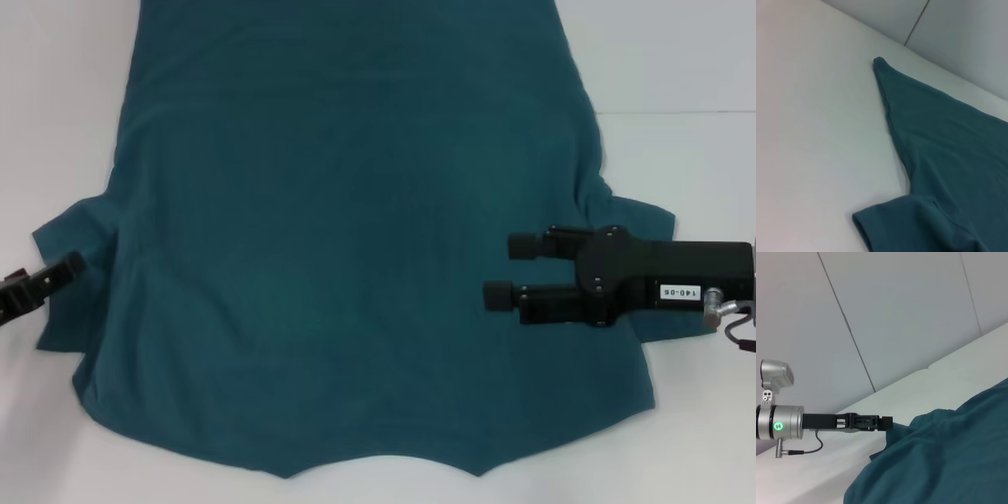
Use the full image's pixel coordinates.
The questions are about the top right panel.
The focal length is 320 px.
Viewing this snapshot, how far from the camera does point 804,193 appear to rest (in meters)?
0.253

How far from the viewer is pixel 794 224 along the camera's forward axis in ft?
0.737

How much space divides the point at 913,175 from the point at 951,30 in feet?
2.235

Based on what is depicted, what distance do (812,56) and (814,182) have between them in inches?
11.66

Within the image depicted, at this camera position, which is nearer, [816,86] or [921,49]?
[816,86]

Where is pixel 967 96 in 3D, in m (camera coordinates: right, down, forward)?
(0.220, -0.076, 0.817)

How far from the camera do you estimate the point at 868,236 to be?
247 millimetres

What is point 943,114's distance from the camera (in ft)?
1.906

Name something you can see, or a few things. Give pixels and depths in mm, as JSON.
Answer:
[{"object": "table", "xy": [794, 136], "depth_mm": 311}]

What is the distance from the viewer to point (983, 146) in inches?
21.52

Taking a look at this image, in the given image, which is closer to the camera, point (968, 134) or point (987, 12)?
point (968, 134)

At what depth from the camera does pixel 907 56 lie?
85.5 centimetres

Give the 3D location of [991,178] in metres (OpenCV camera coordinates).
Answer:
(0.154, 0.074, 0.448)

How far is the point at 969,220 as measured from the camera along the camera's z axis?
0.326m

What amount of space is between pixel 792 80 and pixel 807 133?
0.367 feet

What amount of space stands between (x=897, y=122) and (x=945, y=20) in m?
0.563

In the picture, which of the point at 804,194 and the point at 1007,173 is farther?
the point at 1007,173

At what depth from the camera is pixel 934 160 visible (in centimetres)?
40.5
